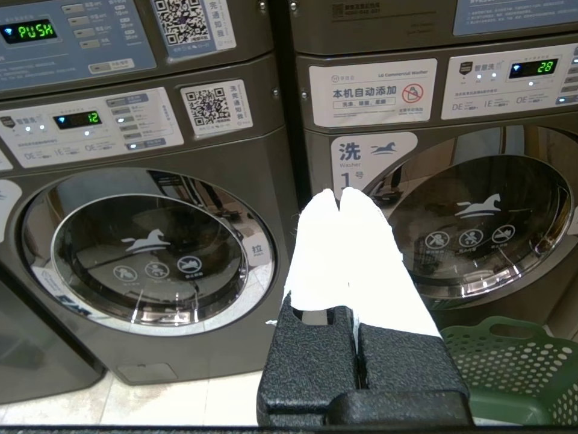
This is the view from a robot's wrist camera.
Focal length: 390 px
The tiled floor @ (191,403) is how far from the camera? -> 48.2 inches
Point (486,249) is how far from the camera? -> 35.0 inches
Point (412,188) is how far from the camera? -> 29.4 inches
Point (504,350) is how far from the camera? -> 39.5 inches
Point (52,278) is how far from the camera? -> 34.7 inches
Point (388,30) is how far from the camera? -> 21.2 inches
